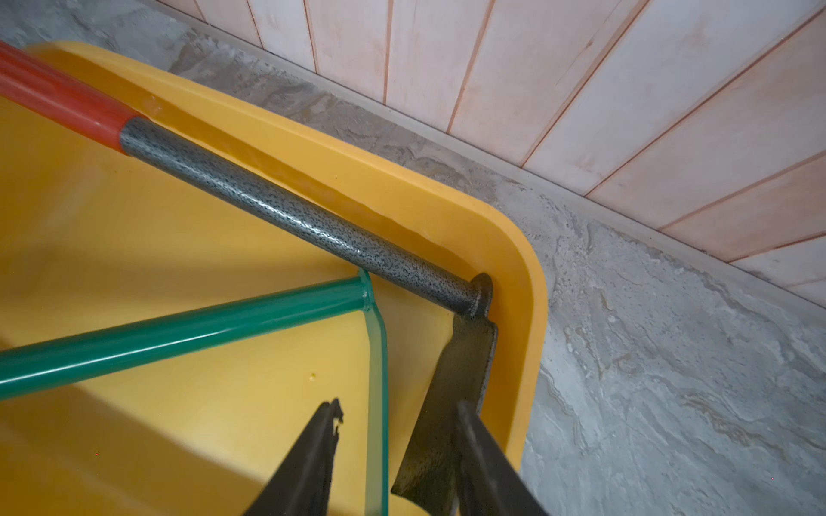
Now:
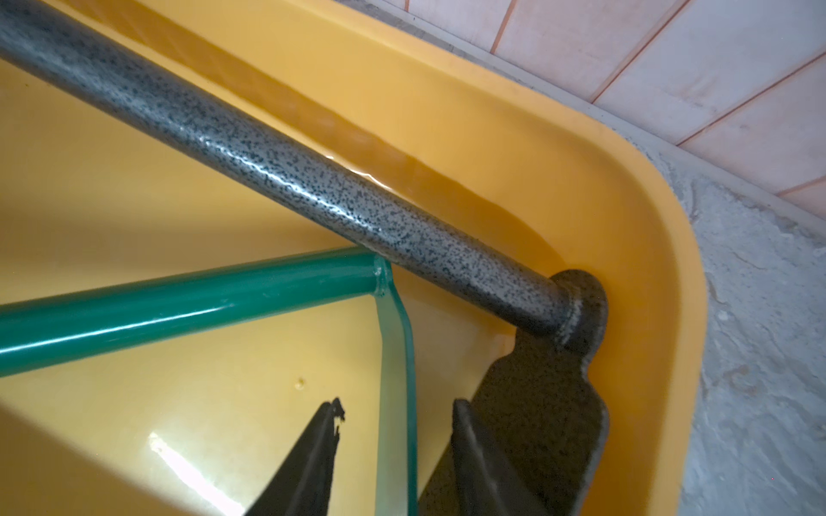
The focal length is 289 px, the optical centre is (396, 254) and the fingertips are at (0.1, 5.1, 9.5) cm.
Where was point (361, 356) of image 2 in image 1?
[355, 355]
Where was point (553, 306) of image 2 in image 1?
[467, 295]
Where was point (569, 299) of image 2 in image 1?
[476, 291]
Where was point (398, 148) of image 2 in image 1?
[378, 213]
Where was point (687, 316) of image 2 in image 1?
[536, 297]
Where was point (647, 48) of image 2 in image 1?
[548, 136]
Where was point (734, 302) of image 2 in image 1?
[619, 309]
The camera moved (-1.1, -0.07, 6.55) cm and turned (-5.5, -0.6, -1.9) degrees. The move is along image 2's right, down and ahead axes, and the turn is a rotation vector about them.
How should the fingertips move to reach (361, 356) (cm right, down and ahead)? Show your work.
In image 1: (355, 355)
Lens distortion: small
Without the rotation = (355, 355) rotated by (5.5, 0.6, 1.9) degrees = (356, 323)
Parallax in y = 323 - 356 = -33 px
Pixels from centre = 323 - 254 = 69 px
Depth = (focal length * move down - pixels from centre * move ahead) / parallax = (289 * (-0.07) - 69 * 6.55) / (-33) = (-20.23 - 451.95) / (-33) = -472.18 / (-33) = 14.3 cm
Right of the camera: about -1.7 cm
Down from the camera: about 4.7 cm
From the fingertips = (right, down, depth) - fingertips = (-1.7, 4.7, 14.3) - (0.1, 5.1, 9.5) = (-1.8, -0.4, 4.8) cm
Between the fingers? no
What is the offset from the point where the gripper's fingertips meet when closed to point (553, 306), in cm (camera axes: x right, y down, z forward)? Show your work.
In image 1: (467, 295)
Lens distortion: small
Without the rotation = (467, 295) rotated by (5.5, 0.6, 1.9) degrees = (469, 269)
Parallax in x = 469 - 553 = -84 px
Pixels from centre = 469 - 396 = 73 px
Depth = (focal length * move right - pixels from centre * move ahead) / parallax = (289 * (-1.1) - 73 * 6.55) / (-84) = (-317.9 - 478.15) / (-84) = -796.05 / (-84) = 9.5 cm
Right of the camera = (x - centre x) * depth / focal length = (553 - 396) * 9.5 / 289 = 5.2 cm
Down from the camera = (y - centre y) * depth / focal length = (306 - 254) * 9.5 / 289 = 1.7 cm
From the fingertips = (right, down, depth) - fingertips = (5.2, 1.7, 9.5) - (0.1, 5.1, 9.5) = (5.1, -3.4, 0.0) cm
Between the fingers? no
